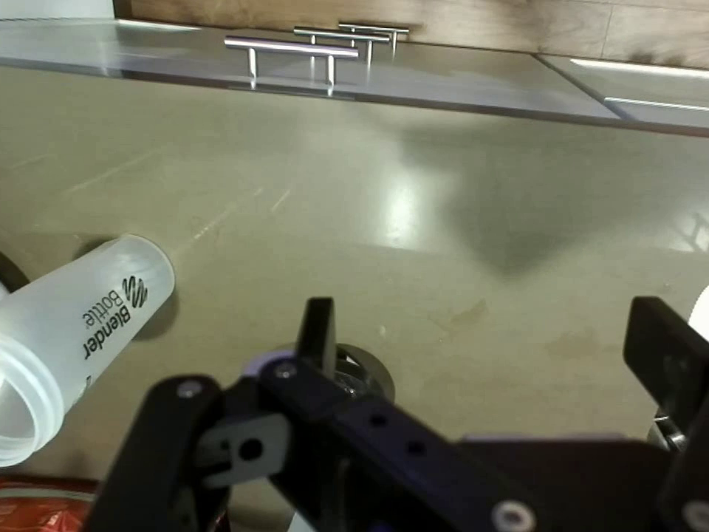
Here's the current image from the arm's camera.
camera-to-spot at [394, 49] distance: 106.2cm
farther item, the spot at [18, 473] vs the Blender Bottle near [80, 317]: The spot at [18, 473]
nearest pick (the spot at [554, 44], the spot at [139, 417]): The spot at [139, 417]
